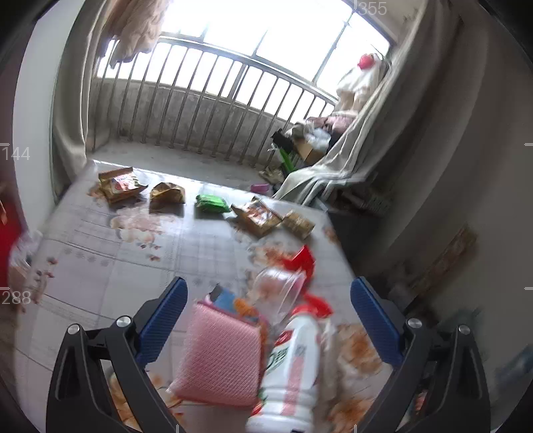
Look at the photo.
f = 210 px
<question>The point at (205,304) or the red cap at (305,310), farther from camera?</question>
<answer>The red cap at (305,310)</answer>
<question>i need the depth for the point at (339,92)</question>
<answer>1681 millimeters</answer>
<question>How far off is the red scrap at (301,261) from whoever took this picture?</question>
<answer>406 millimeters</answer>
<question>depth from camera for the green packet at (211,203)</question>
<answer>438 millimeters</answer>
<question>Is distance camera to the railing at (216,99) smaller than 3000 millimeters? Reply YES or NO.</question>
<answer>YES</answer>
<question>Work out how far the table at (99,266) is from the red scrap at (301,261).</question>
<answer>368 millimeters</answer>
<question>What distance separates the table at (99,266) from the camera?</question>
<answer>229 millimeters</answer>
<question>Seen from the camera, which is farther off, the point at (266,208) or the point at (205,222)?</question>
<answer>The point at (266,208)</answer>
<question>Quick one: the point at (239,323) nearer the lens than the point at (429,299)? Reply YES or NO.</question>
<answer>YES</answer>
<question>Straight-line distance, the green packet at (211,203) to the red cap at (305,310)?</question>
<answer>292 millimeters</answer>
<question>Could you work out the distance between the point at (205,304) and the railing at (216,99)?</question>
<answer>1984 millimeters</answer>
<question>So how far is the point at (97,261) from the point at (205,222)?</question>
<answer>236 millimeters</answer>
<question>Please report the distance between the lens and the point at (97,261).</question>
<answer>233 millimeters</answer>
